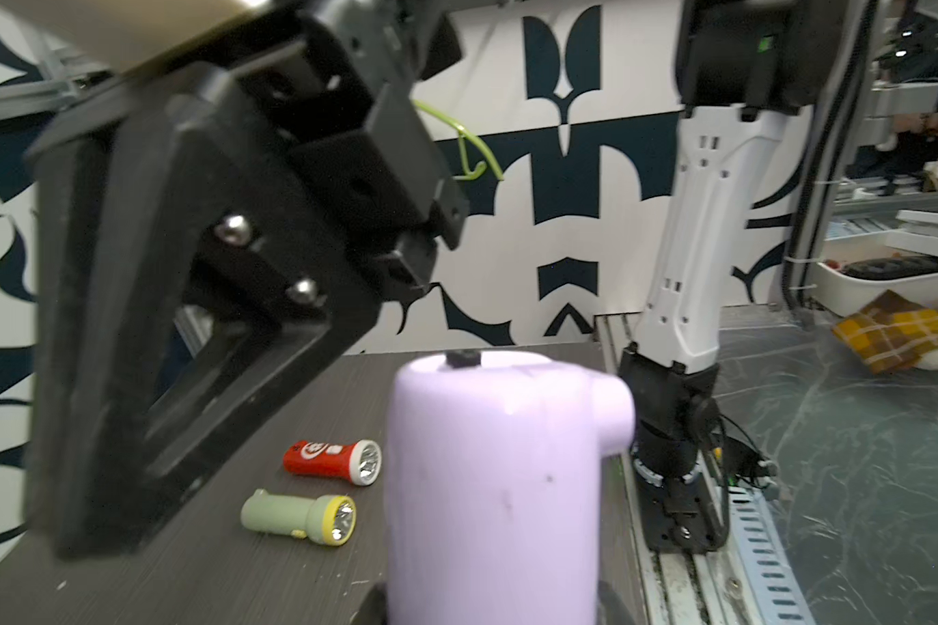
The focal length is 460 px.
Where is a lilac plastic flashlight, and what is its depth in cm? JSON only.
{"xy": [503, 427], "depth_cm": 6.2}
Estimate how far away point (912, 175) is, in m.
1.046
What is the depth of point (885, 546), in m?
0.413
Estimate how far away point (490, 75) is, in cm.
61.8
